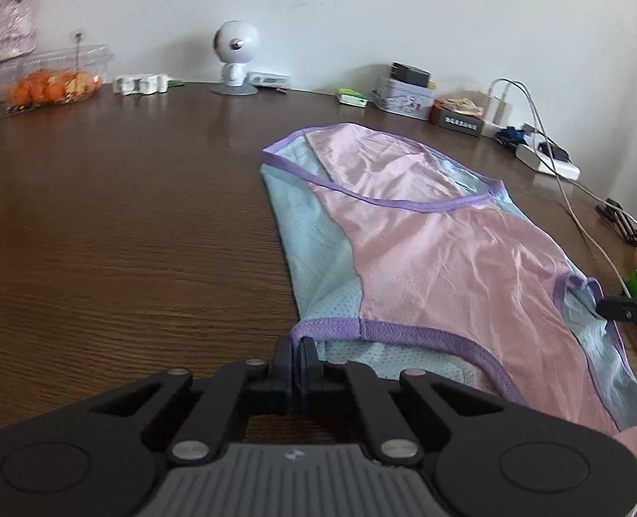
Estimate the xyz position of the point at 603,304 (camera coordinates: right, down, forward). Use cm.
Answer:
(24.4, 3.8, 23.3)

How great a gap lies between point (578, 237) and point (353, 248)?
1.112 feet

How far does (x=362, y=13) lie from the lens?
0.562 metres

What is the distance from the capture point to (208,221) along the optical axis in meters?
0.249

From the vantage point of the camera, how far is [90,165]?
292 millimetres

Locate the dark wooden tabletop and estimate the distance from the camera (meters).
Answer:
[106,222], 0.228 meters

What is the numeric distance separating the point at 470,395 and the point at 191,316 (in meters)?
0.146

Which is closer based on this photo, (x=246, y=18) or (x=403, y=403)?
(x=403, y=403)

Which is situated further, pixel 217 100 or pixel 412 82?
pixel 412 82

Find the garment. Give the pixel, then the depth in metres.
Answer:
[431, 265], 0.235 metres

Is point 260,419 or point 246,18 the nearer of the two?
point 260,419

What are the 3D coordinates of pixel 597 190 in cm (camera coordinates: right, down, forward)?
(85.9, -20.6, 84.1)

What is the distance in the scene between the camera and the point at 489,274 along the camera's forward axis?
9.34 inches

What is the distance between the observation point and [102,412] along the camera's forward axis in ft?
0.219

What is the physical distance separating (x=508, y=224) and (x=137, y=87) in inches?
22.83

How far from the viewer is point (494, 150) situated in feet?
1.905

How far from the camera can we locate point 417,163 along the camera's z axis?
15.79 inches

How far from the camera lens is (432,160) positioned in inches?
16.61

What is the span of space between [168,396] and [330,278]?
0.144m
